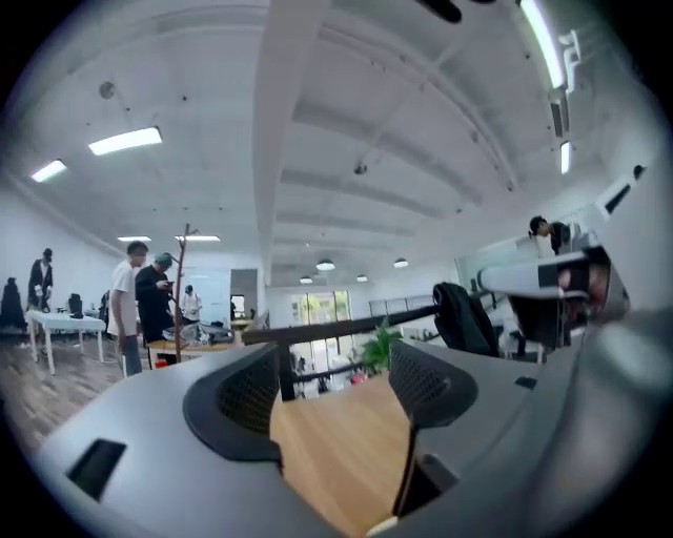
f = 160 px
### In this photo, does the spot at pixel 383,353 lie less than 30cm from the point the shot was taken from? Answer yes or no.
No.

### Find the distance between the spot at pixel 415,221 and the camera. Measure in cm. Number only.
564.3

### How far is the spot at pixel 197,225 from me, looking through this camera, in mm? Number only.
4197

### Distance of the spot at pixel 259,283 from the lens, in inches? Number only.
208.4

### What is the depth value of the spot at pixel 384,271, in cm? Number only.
807.7

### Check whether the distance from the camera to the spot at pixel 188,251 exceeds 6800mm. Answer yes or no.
No.

